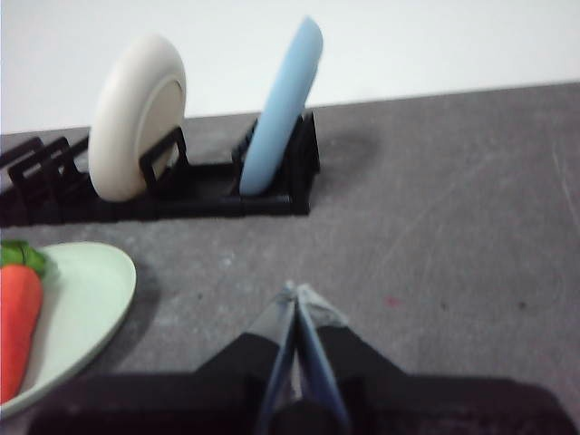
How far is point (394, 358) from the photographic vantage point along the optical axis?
0.879 feet

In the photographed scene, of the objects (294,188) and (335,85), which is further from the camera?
(335,85)

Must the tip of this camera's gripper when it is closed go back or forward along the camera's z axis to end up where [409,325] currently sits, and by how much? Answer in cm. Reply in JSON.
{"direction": "forward", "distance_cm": 15.6}

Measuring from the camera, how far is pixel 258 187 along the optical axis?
1.372ft

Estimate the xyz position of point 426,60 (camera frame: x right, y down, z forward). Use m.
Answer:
(0.219, -0.266, 0.698)

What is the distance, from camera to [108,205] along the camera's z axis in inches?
18.61

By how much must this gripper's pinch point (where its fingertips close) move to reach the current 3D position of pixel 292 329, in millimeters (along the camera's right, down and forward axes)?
(-1, 5, -21)

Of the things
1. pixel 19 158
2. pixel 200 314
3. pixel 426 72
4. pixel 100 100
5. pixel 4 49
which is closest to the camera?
pixel 200 314

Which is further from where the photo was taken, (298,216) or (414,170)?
(414,170)

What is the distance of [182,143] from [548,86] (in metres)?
0.59

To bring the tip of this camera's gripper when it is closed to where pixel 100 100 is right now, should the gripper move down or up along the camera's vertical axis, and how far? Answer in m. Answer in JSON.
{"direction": "up", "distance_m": 0.130}

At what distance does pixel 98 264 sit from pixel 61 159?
173 mm

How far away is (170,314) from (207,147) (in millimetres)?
382

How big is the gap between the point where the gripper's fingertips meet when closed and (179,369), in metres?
0.19

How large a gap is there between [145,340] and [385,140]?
0.41m

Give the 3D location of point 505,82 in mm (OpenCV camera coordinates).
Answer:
(353, -227, 697)

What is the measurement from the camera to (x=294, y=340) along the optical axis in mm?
118

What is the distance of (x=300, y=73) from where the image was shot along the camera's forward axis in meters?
0.35

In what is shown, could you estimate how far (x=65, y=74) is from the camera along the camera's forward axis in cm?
81.6

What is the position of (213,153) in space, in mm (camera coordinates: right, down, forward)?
(-130, -98, 635)

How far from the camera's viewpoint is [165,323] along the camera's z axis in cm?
32.9

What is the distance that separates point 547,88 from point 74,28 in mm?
842

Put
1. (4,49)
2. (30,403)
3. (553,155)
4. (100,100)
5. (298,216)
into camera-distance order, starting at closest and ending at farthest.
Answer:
1. (30,403)
2. (100,100)
3. (298,216)
4. (553,155)
5. (4,49)

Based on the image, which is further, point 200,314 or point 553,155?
point 553,155

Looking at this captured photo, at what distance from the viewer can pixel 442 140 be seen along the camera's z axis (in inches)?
21.61

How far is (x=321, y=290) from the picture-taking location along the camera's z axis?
334mm

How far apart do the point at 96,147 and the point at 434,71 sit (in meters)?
0.56
